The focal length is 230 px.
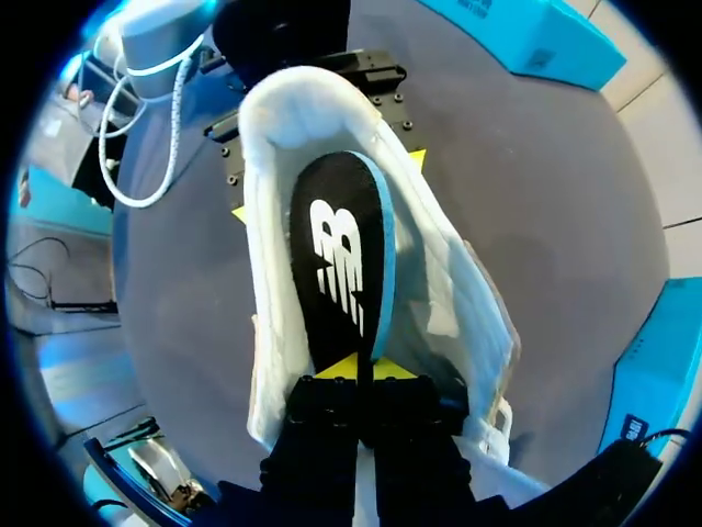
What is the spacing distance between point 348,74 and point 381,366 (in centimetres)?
15.8

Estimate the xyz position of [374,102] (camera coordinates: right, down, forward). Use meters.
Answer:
(0.005, -0.100, 0.112)

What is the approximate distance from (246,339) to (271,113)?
0.576ft

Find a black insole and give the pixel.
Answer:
[341,257]

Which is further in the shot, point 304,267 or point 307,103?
point 304,267

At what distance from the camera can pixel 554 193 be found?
0.16 m

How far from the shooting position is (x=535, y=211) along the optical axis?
16.5 centimetres

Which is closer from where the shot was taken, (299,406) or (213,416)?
(299,406)

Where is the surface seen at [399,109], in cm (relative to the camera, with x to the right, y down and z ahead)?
(2.0, -9.8, 11.6)

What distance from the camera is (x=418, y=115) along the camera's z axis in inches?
6.89

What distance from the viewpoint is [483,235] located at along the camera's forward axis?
0.17 meters

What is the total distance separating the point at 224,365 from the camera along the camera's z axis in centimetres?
17.5

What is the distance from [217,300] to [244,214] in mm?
106

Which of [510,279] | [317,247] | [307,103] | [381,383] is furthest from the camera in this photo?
[510,279]

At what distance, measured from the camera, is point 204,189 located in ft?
0.61

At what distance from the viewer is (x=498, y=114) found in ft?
0.56

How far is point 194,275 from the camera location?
0.18 meters

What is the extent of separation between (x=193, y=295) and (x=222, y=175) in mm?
123

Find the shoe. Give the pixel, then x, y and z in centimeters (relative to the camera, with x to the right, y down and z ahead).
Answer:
(269, 273), at (-4.0, 0.2, 9.0)
